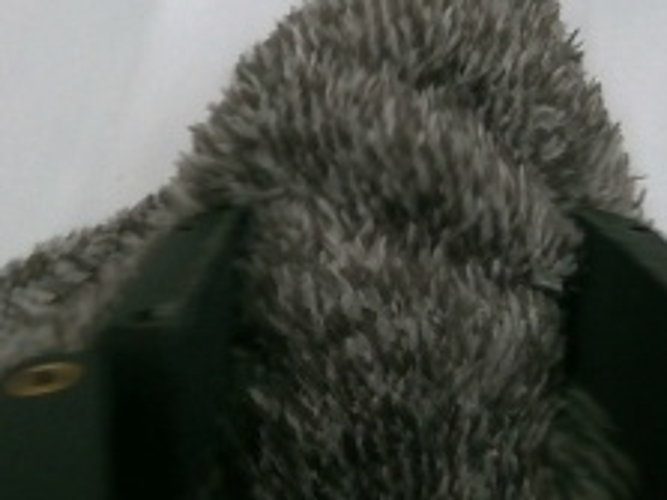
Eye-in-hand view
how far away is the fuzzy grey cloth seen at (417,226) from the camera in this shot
9.6 cm
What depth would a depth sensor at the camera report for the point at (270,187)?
10.2 cm
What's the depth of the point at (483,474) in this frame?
8.8 cm
